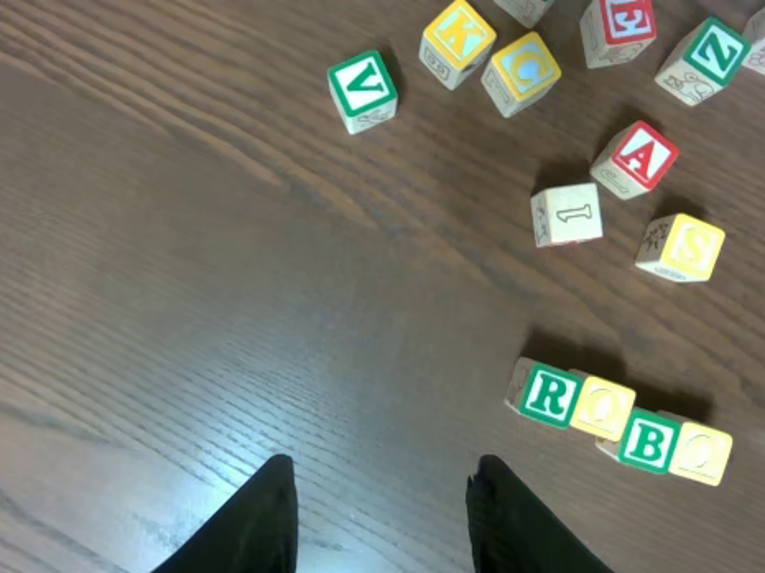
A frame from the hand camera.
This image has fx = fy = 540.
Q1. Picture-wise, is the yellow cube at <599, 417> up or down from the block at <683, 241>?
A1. Down

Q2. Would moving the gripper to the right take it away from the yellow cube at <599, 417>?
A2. Nope

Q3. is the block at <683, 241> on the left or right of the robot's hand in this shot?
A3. Right

